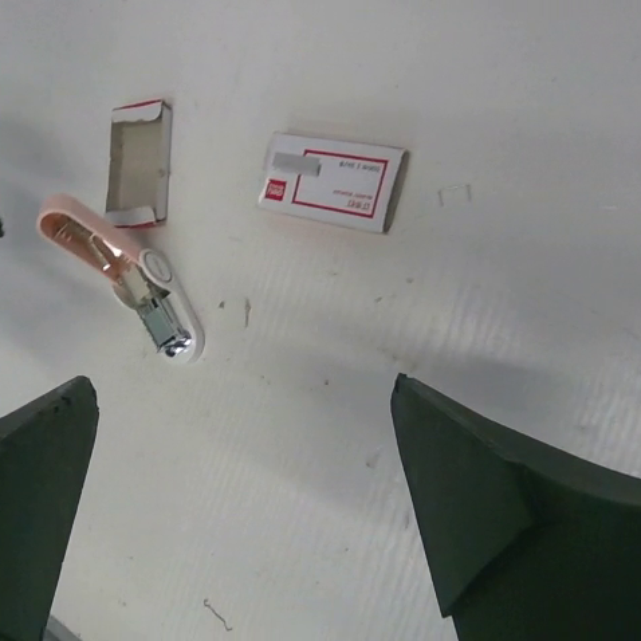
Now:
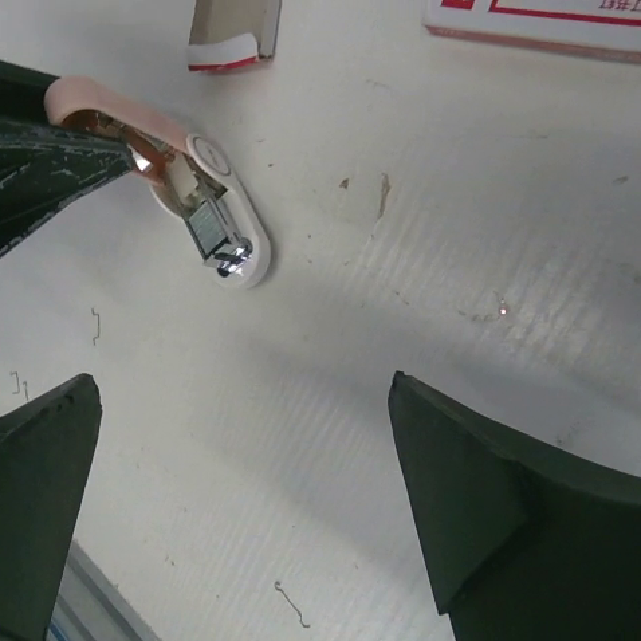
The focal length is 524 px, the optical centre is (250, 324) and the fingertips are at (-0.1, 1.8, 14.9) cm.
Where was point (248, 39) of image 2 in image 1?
[147, 210]
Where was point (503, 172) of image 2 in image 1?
[315, 296]
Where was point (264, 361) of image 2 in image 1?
[191, 427]
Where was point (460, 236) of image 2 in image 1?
[295, 337]
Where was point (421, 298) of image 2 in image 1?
[278, 379]
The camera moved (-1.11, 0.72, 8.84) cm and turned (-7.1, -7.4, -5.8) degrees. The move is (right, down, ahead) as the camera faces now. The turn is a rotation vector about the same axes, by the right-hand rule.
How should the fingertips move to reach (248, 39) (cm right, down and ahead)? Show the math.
Match in image 1: (147, 210)
Lens distortion: small
With the camera's turn undone = (147, 210) rotated by (7.1, 7.4, 5.8) degrees = (229, 135)
Disparity in y = 135 - 39 = 96 px
Pixels from centre = 135 - 324 = -189 px
Depth = (focal length * move down - pixels from centre * move ahead) / disparity = (524 * 0.72 - (-189) * 8.84) / 96 = (377.28 - (-1670.76)) / 96 = 2048.04 / 96 = 21.3 cm
Right of the camera ~ -0.1 cm
Down from the camera ~ -11.7 cm
Offset = (right, down, depth) - fingertips = (-0.1, -11.7, 21.3) - (-0.1, 1.8, 14.9) = (0.0, -13.5, 6.4) cm
Between the fingers? no
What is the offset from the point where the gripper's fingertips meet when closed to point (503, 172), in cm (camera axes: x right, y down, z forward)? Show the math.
Match in image 1: (315, 296)
Lens distortion: small
With the camera's turn undone = (315, 296) rotated by (7.1, 7.4, 5.8) degrees = (393, 239)
Disparity in x = 393 - 503 = -110 px
Pixels from centre = 393 - 250 = 143 px
Depth = (focal length * move right - pixels from centre * move ahead) / disparity = (524 * (-1.11) - 143 * 8.84) / (-110) = (-581.64 - 1264.12) / (-110) = -1845.76 / (-110) = 16.8 cm
Right of the camera = (x - centre x) * depth / focal length = (503 - 250) * 16.8 / 524 = 8.1 cm
Down from the camera = (y - centre y) * depth / focal length = (172 - 324) * 16.8 / 524 = -4.9 cm
Offset = (right, down, depth) - fingertips = (8.1, -4.9, 16.8) - (-0.1, 1.8, 14.9) = (8.2, -6.7, 1.9) cm
Between the fingers? no
